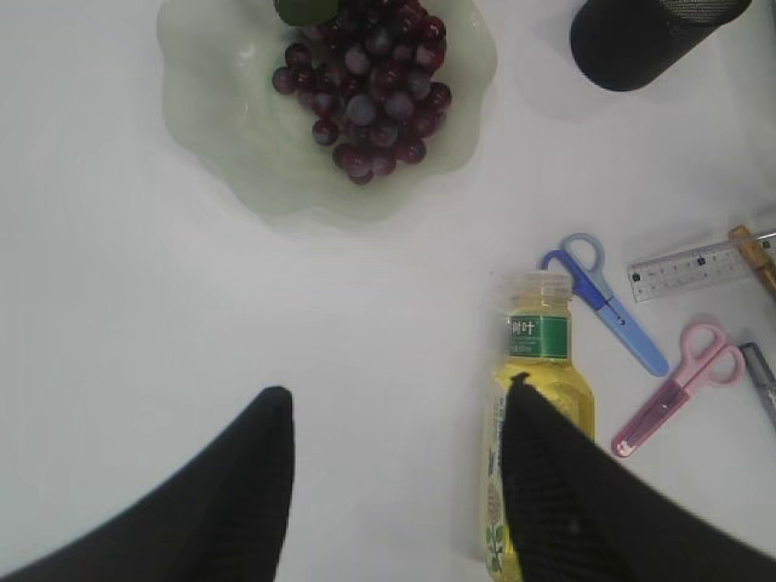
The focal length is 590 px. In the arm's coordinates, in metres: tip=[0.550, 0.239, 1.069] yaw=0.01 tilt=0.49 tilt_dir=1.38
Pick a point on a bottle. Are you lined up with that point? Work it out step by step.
Bottle: pixel (538, 364)
Going straight down, the gripper lands at: (345, 364)
Gap right in the image ≈ 0.125 m
Gap up in the image ≈ 0.003 m
Image right, in the arm's axes = (cos(yaw), sin(yaw)) = (cos(0.01), sin(0.01)) = (1.000, 0.010)
Image up, in the arm's axes = (-sin(yaw), cos(yaw)) = (-0.010, 1.000)
Move = gap right × image right + gap up × image up = 0.125 × (1.000, 0.010) + 0.003 × (-0.010, 1.000) = (0.125, 0.004) m
Target = tip + move = (0.550, 0.239) + (0.125, 0.004) = (0.675, 0.243) m
Distance to move = √(0.125² + 0.004²) = 0.125 m
Lined up (within 0.02 m)? 0.125 ≥ 0.02, so no
